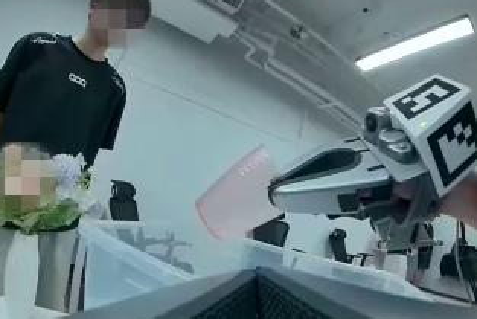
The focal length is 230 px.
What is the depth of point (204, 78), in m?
2.790
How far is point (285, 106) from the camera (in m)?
3.435
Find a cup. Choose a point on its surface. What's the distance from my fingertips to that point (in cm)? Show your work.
Where the fingertips would meet: at (272, 261), depth ~ 11.0 cm
Cup: at (235, 194), depth ~ 22.9 cm
Ahead = object depth - fingertip depth = 22.9 - 11.0 = 11.9 cm
Right of the fingertips ~ -2.9 cm
Down from the fingertips ~ -1.3 cm
Straight-line distance = sqrt(ahead**2 + right**2 + down**2) = sqrt(11.9**2 + (-2.9)**2 + (-1.3)**2) = 12.3 cm
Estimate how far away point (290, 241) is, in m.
3.339
